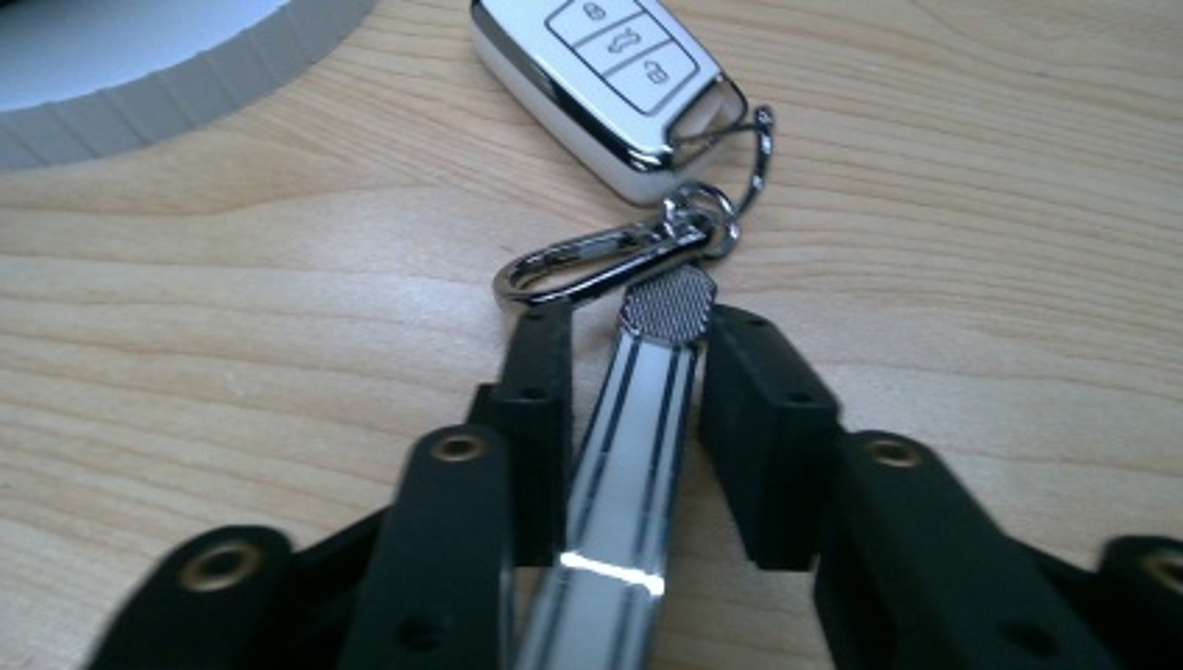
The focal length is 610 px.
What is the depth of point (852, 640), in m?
0.064
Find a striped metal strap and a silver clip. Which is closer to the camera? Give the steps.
Striped metal strap: at (629, 431), depth: about 8.5 cm
Silver clip: at (587, 263), depth: about 12.4 cm
Depths: 8.5 < 12.4
Closer: striped metal strap
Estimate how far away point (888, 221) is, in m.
0.132
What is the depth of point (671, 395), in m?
0.089
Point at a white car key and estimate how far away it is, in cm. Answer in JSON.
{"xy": [606, 76], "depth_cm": 12.4}
